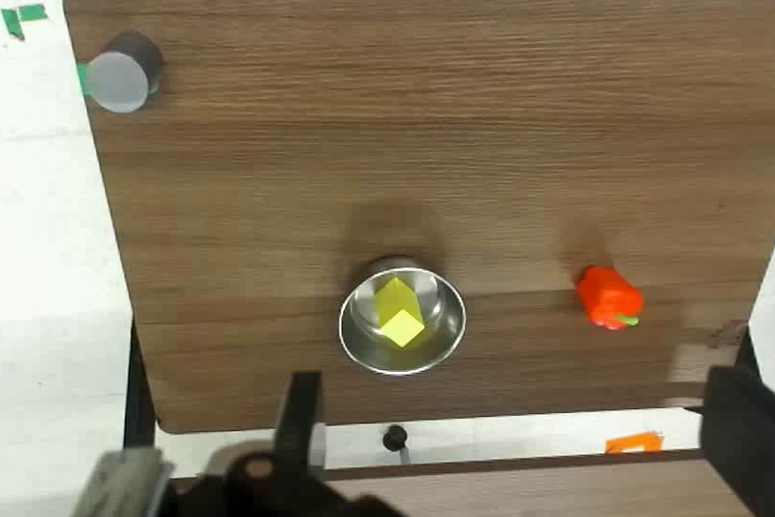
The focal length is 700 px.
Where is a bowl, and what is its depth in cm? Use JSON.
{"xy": [439, 314], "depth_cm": 70.5}
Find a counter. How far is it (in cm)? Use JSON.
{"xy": [447, 148], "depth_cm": 61.1}
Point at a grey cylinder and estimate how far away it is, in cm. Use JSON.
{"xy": [125, 75], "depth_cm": 51.0}
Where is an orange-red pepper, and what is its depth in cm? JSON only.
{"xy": [607, 297], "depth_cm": 64.7}
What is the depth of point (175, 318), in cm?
68.7
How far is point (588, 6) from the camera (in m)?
0.554
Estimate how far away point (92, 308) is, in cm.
153.3
